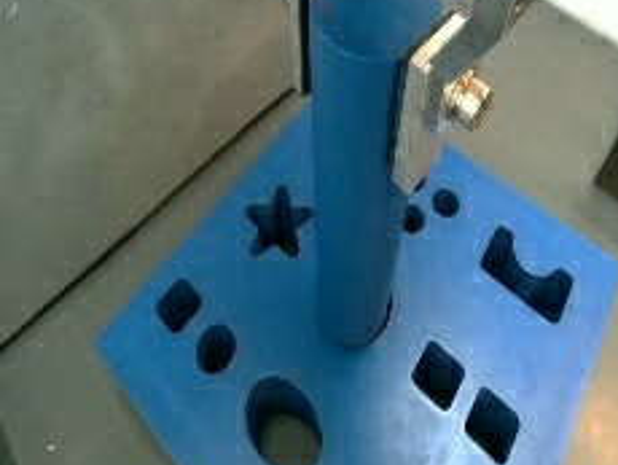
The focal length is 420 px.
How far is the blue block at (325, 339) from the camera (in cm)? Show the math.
Actual size ≈ 24.5 cm
Edges: (148, 282), (573, 419)
Apparent size = √((573 - 148)² + (419 - 282)²) = 447 px
Distance = focal length · actual size / apparent size = 420 · 24.5 / 447 = 23.0 cm
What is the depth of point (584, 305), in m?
0.24
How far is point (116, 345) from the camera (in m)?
0.24
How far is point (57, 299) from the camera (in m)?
0.30
